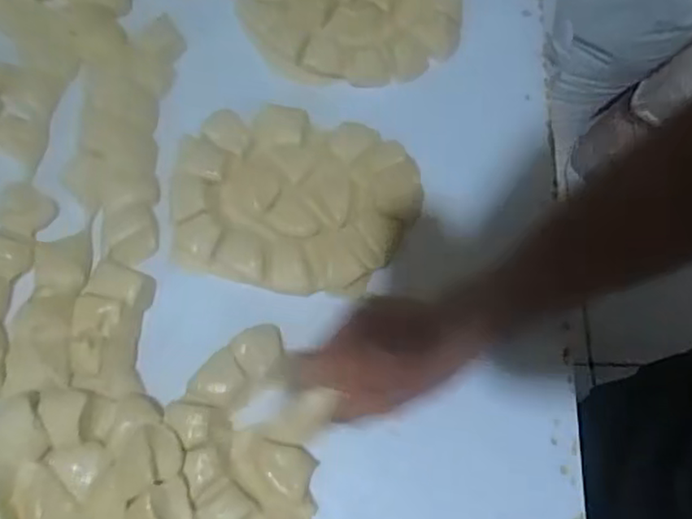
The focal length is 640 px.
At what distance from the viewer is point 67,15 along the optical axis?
2.130ft

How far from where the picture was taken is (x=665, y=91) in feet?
4.137

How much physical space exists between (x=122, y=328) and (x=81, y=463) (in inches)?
4.27

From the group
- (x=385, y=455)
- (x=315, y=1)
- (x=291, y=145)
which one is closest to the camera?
(x=385, y=455)

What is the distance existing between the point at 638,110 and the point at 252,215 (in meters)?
1.031

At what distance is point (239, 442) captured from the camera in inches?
19.86

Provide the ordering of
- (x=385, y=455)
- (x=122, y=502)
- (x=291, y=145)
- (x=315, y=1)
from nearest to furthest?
(x=122, y=502)
(x=385, y=455)
(x=291, y=145)
(x=315, y=1)

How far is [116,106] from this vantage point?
62.5 centimetres

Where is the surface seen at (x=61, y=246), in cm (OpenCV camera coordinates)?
(-25.0, -1.2, 55.7)

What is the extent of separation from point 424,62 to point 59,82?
367mm

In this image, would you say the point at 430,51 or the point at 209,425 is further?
the point at 430,51

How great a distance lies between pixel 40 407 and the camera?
0.484 metres

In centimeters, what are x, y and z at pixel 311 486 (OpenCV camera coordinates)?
(-2.7, 17.9, 51.0)

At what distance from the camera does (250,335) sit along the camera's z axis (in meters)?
0.533

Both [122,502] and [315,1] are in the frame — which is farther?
[315,1]

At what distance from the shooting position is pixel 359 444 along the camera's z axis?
20.62 inches

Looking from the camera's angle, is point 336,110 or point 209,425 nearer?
point 209,425

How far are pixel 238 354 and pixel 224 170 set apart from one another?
0.174m

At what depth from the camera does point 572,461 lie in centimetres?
52.8

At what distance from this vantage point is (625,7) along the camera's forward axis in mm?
1026

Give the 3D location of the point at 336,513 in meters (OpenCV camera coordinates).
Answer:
(-0.008, 0.199, 0.508)

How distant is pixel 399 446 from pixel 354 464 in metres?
0.039

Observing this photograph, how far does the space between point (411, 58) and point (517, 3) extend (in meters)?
0.145
